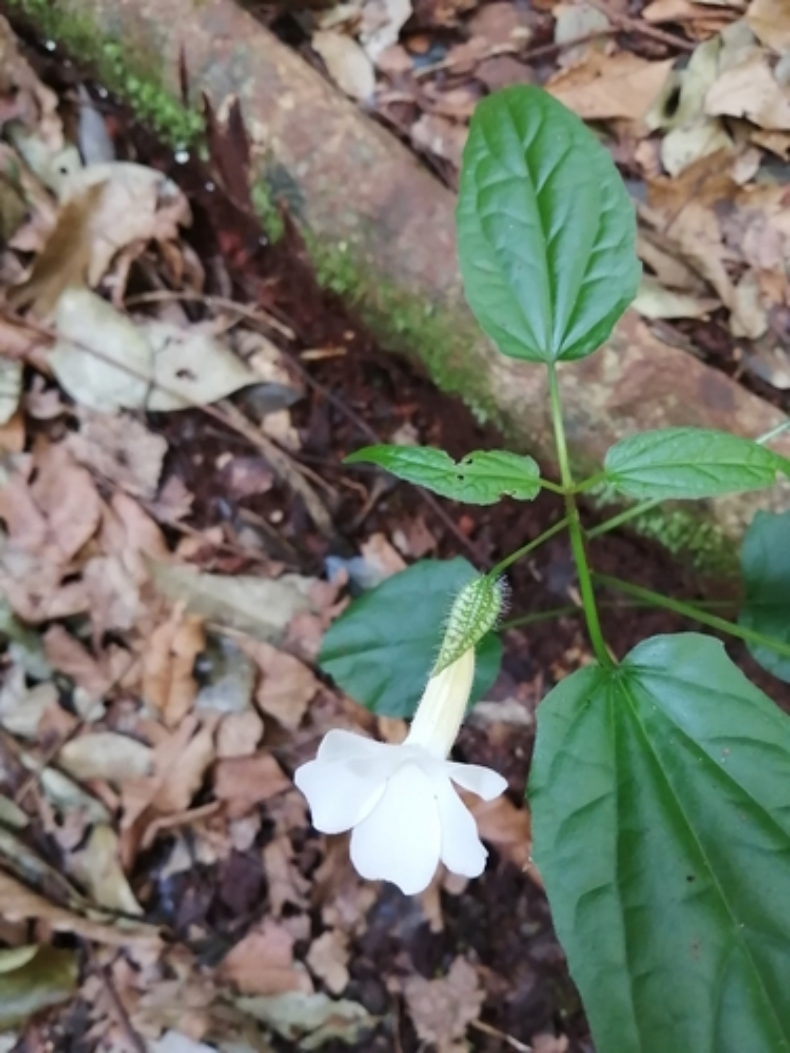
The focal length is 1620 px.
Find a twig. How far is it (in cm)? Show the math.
Pixel: (215, 304)
Opposite edges: (127, 297), (295, 335)
Span in pixels = √((295 - 127)² + (335 - 297)²) = 172 px
True span ≈ 4.6 cm
Distance from the camera = focal length · true span / span in pixels = 1620 · 4.6 / 172 = 43.3 cm
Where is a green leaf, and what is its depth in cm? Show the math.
Pixel: (542, 228)
Opposite edges: (519, 87), (565, 359)
Span in pixels = √((565 - 519)² + (359 - 87)²) = 276 px
True span ≈ 5.6 cm
Distance from the camera = focal length · true span / span in pixels = 1620 · 5.6 / 276 = 32.9 cm
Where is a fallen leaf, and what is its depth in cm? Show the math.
Pixel: (239, 599)
Opposite edges: (154, 582), (310, 611)
Span in pixels = √((310 - 154)² + (611 - 582)²) = 159 px
True span ≈ 4.1 cm
Distance from the camera = focal length · true span / span in pixels = 1620 · 4.1 / 159 = 41.8 cm
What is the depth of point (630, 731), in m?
0.296
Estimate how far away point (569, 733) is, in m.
0.293
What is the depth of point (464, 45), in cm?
45.3
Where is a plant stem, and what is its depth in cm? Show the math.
Pixel: (576, 527)
Opposite edges: (548, 367), (601, 664)
Span in pixels = √((601 - 548)² + (664 - 367)²) = 302 px
True span ≈ 5.7 cm
Distance from the camera = focal length · true span / span in pixels = 1620 · 5.7 / 302 = 30.6 cm
